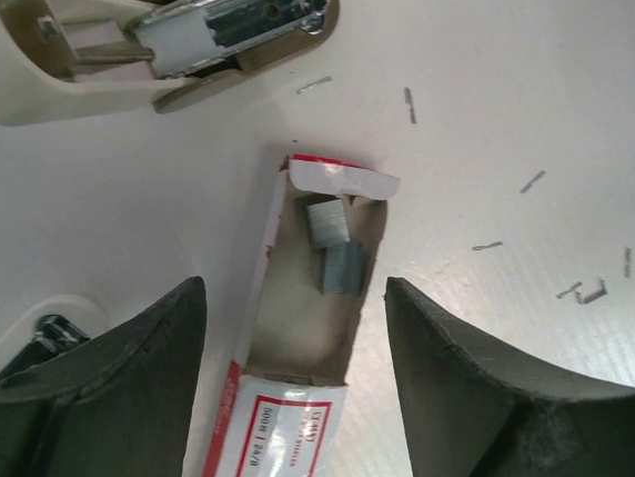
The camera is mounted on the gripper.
need distance the stapler @ x=128, y=46 to the bench @ x=551, y=86 Approximately 14.9cm
Using depth, how far is the spot at x=208, y=393 from the spot at x=0, y=197? Approximately 8.7cm
Let me know the depth of the stapler @ x=128, y=46. Approximately 11.5cm
Could you estimate how far the spot at x=252, y=151 is from the camera? Approximately 15.2cm
Give the 3D distance separating the spot at x=252, y=151 and the spot at x=224, y=468. Approximately 10.0cm
Please determine how far apart the spot at x=127, y=82 and the spot at x=380, y=111 are. Approximately 9.0cm
For this image, determine the depth of the bench @ x=551, y=86. Approximately 18.0cm
distance camera the spot at x=0, y=197 Approximately 13.4cm
